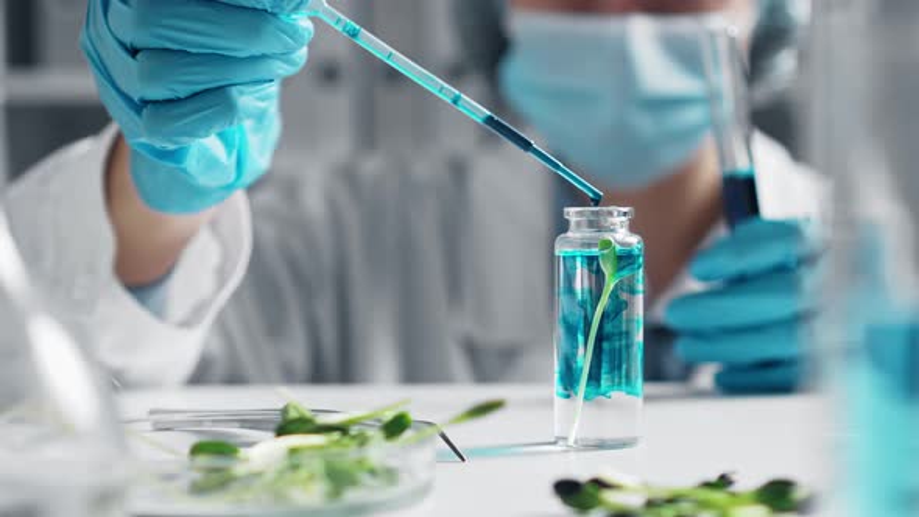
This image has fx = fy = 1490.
please estimate depth for the metal tweezers located at (242,421)
A) 492mm
B) 839mm
-> A)
please estimate depth for the blue face mask located at (611,91)
A) 429mm
B) 109mm
C) 216mm
D) 849mm
-> D)
please estimate depth for the blue nitrile glove located at (751,305)
A) 372mm
B) 202mm
C) 1270mm
D) 687mm
-> D)
please estimate depth for the glass vial located at (611,332)
A) 853mm
B) 1421mm
C) 512mm
D) 307mm
-> C)
Width of the glass vial located at (611,332) please.
-> 30mm
